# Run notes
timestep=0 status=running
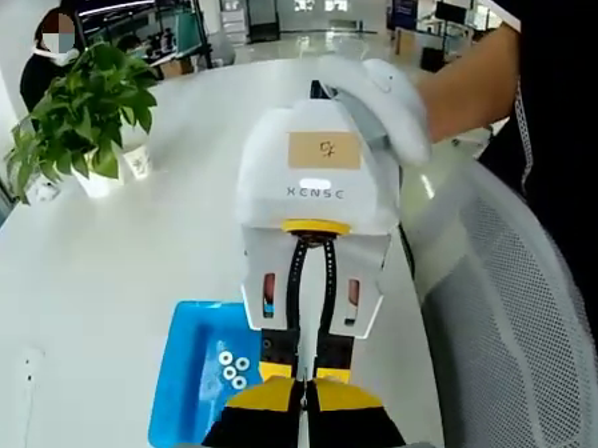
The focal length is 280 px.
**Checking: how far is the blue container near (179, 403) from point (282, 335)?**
0.191m.

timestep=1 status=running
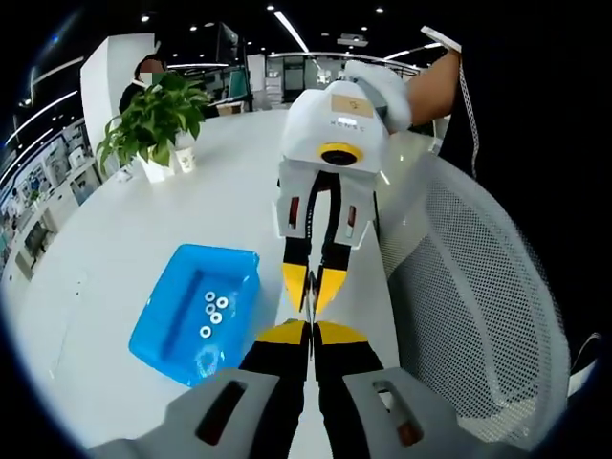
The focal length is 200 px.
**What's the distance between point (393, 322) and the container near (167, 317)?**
0.283m.

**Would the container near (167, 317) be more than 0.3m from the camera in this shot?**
Nope.

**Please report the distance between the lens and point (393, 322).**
0.214m.

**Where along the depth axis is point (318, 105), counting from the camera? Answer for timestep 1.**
0.098m.

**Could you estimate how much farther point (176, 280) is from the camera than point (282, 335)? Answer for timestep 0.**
0.216m.

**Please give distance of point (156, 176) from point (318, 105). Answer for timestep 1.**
0.646m.

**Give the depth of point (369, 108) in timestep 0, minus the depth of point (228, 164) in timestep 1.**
-0.454m.

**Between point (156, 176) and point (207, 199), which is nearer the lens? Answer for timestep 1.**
Point (207, 199).

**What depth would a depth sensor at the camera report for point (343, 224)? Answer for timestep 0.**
0.104m.

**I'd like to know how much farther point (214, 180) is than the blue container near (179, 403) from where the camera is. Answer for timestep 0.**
0.306m.

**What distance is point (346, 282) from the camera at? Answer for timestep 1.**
0.261m.

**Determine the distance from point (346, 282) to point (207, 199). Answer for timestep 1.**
0.351m.

